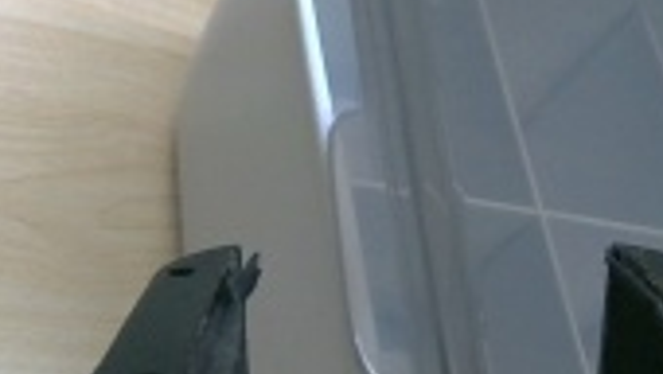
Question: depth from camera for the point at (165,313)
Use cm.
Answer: 8.4 centimeters

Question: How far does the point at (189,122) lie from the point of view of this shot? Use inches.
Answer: 7.6 inches

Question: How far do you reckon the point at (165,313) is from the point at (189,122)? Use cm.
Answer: 11.3 centimeters

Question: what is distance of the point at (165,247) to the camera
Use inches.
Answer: 7.5 inches

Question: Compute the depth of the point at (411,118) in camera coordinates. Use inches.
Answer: 4.6 inches

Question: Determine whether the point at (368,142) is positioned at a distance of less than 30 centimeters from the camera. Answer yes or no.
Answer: yes

